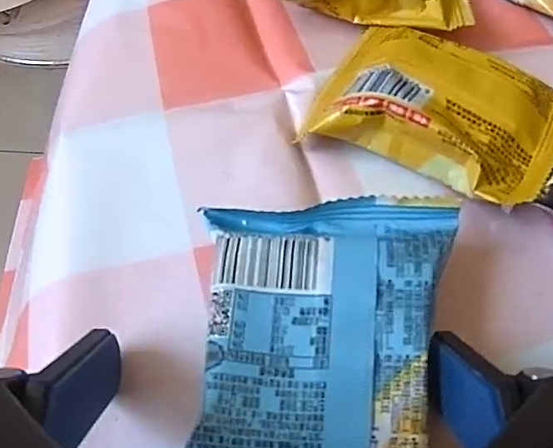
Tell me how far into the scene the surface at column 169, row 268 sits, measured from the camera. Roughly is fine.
~18 cm
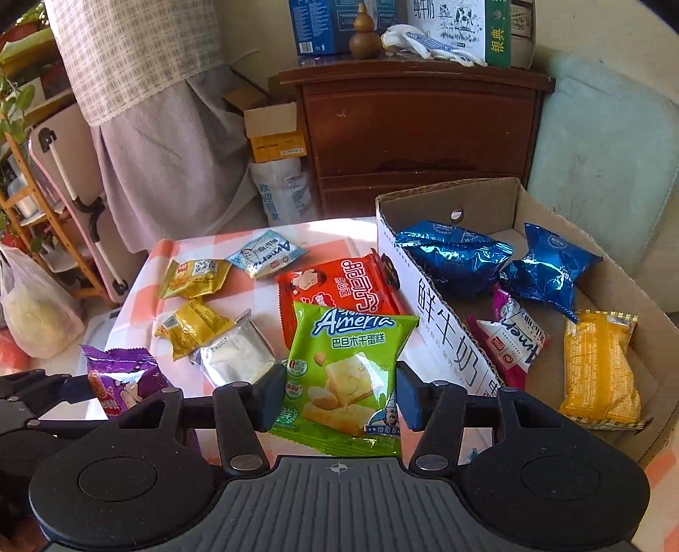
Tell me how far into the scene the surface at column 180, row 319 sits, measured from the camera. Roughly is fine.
~29 cm
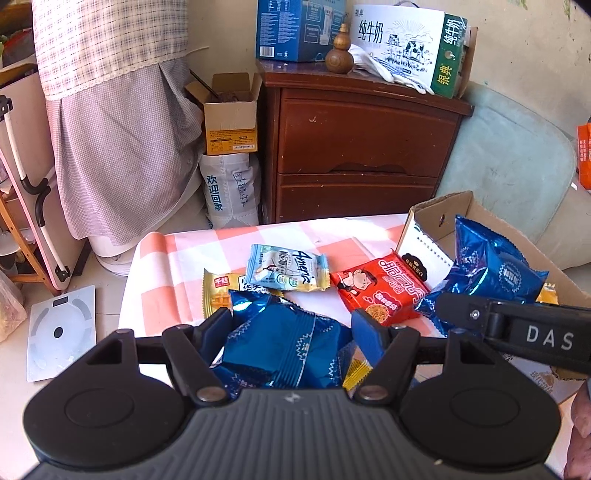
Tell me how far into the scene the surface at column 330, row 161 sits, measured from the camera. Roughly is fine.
~57 cm
